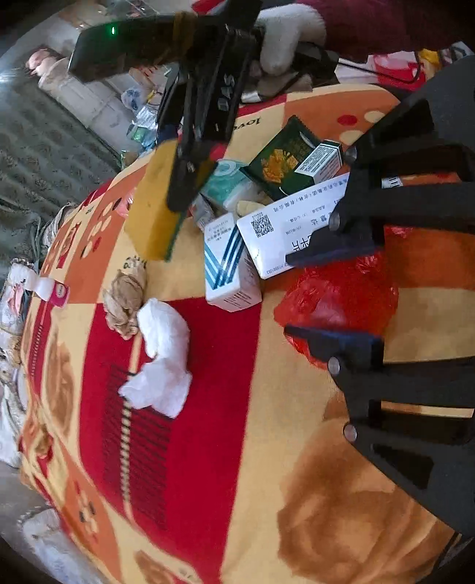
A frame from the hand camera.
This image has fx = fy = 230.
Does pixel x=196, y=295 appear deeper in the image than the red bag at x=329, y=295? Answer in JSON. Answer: {"result": true}
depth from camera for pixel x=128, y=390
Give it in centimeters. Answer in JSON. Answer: {"result_cm": 13.0}
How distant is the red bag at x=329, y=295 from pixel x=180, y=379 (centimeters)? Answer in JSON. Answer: {"result_cm": 11.4}
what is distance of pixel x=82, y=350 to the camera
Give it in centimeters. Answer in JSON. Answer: {"result_cm": 26.2}
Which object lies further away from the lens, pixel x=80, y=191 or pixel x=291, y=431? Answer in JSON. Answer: {"result": "pixel x=80, y=191"}
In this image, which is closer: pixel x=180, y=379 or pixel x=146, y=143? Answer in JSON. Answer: {"result": "pixel x=180, y=379"}
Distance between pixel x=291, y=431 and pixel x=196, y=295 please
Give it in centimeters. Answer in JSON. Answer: {"result_cm": 13.0}
